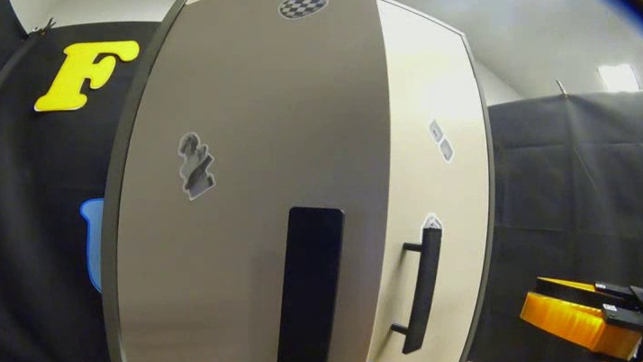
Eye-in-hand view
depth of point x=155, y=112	27.3 centimetres
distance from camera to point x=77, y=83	63.6 centimetres
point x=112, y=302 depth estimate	23.1 centimetres
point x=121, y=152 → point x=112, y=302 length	19.5 centimetres
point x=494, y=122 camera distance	113.9 centimetres
